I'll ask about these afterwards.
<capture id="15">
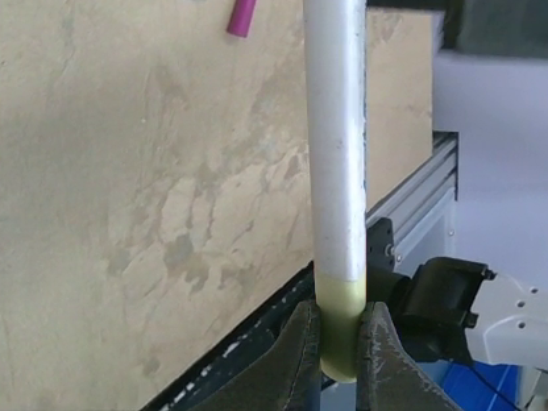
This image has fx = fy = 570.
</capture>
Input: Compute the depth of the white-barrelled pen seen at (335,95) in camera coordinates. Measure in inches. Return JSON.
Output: {"result_in": 4.5}
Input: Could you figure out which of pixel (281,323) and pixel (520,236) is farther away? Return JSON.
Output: {"result": "pixel (520,236)"}
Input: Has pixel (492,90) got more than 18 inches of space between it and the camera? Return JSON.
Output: {"result": true}
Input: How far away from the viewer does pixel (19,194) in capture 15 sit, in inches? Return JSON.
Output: {"result_in": 11.7}
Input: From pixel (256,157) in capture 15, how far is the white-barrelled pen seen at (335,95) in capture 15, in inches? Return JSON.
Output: {"result_in": 12.4}
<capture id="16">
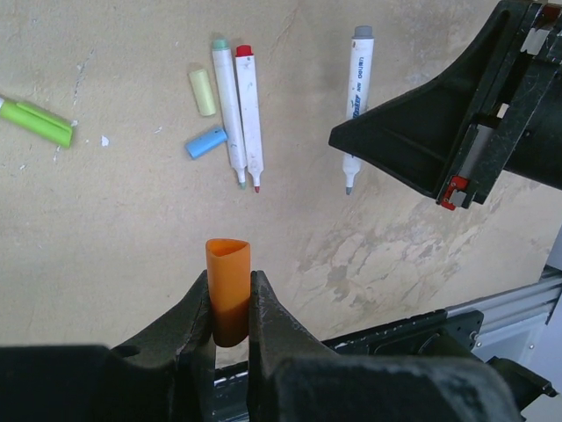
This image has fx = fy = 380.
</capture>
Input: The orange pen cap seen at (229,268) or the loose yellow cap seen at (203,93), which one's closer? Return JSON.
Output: {"result": "orange pen cap"}
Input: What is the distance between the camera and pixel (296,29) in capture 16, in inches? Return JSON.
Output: {"result_in": 11.2}
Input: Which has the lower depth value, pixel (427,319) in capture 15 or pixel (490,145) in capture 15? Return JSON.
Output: {"result": "pixel (427,319) in capture 15"}
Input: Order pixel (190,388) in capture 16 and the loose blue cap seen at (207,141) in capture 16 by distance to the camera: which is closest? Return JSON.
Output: {"result": "pixel (190,388) in capture 16"}
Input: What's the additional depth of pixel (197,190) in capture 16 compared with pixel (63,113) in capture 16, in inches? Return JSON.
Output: {"result_in": 2.4}
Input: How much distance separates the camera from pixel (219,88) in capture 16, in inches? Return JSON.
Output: {"result_in": 10.7}
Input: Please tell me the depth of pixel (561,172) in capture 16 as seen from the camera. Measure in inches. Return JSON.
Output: {"result_in": 7.3}
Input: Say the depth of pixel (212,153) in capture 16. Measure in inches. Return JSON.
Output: {"result_in": 11.4}
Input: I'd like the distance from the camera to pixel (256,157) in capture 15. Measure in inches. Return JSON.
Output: {"result_in": 16.9}
